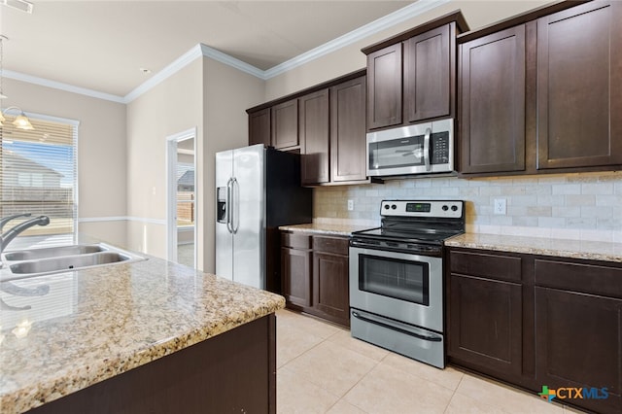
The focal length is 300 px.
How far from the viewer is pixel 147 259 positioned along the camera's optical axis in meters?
1.50

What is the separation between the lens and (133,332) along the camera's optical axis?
666 millimetres

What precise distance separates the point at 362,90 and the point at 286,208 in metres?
1.46

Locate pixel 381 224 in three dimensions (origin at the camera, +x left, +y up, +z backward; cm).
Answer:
(-72, -18, -308)

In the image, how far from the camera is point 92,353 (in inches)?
22.6

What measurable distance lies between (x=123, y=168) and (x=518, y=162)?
5788 mm

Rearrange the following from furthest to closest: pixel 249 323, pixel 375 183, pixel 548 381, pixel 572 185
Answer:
pixel 375 183
pixel 572 185
pixel 548 381
pixel 249 323

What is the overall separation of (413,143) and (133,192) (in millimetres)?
4714

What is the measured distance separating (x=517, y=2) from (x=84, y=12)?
3957 mm

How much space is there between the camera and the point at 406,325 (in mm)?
2312

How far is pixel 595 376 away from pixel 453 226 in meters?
1.26

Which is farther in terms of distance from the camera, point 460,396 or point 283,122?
point 283,122

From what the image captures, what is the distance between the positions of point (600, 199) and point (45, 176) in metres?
6.51

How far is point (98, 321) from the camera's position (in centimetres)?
73

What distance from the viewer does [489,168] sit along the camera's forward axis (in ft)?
7.31

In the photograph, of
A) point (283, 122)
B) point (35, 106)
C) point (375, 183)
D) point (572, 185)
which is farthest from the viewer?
point (35, 106)

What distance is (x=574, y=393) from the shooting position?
1726 mm

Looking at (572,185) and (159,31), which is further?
(159,31)

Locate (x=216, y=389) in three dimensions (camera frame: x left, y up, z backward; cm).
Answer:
(24, -46, -76)

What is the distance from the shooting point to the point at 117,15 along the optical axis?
3.02m

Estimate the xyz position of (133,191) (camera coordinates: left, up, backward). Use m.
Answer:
(3.03, 0.26, -5.17)

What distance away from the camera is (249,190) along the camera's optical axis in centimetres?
327

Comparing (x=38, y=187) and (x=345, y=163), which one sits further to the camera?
(x=38, y=187)
